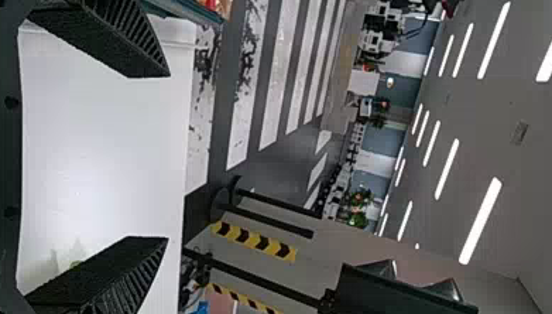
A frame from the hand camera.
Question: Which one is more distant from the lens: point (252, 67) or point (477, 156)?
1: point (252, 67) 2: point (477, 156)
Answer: 2

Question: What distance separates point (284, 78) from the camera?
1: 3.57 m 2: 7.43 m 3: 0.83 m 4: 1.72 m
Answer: 1

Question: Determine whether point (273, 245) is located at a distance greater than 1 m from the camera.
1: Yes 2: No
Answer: 1

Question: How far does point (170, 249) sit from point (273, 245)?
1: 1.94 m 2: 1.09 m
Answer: 1

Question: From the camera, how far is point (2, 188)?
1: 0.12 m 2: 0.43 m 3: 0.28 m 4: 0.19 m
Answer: 1

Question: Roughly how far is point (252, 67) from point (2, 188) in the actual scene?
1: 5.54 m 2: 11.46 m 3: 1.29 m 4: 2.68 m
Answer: 4

